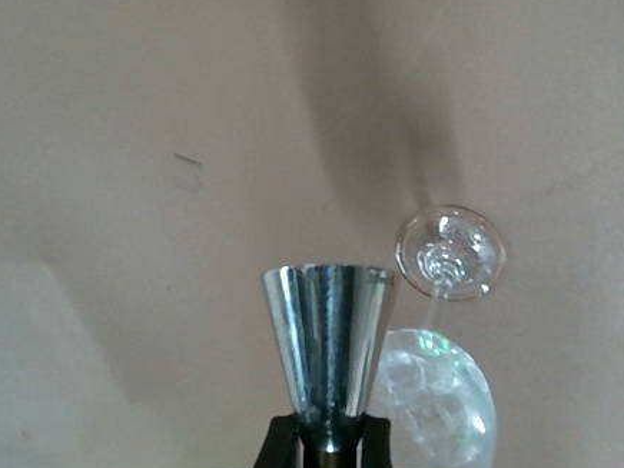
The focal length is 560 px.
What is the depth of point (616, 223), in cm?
31.5
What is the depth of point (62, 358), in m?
0.53
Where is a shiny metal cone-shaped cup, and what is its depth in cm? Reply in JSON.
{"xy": [328, 309], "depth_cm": 14.6}
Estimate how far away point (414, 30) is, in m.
0.29
